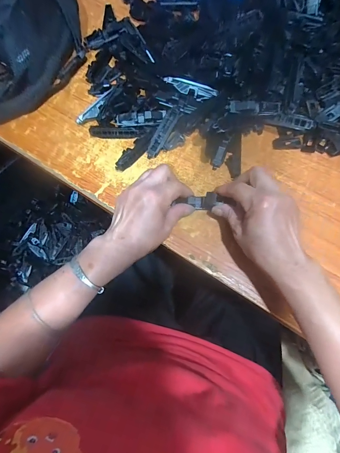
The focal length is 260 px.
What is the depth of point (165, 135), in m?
0.39
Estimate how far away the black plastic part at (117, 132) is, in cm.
40.0
